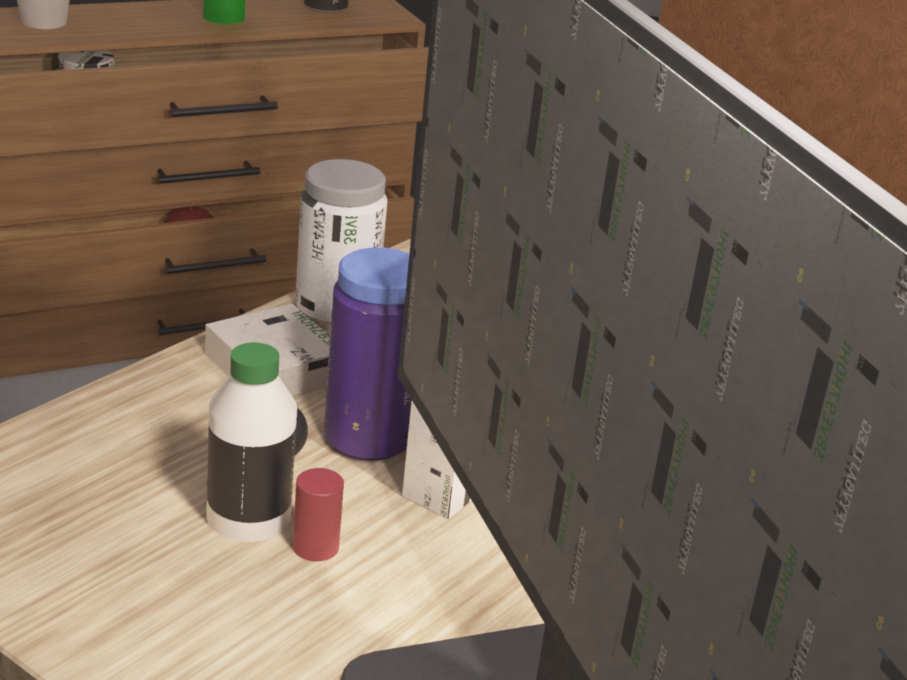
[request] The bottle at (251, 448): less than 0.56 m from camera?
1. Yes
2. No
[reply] 2
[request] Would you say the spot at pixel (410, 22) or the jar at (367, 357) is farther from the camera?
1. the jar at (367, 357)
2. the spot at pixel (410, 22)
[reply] 2
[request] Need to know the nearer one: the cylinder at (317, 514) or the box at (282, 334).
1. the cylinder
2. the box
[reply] 1
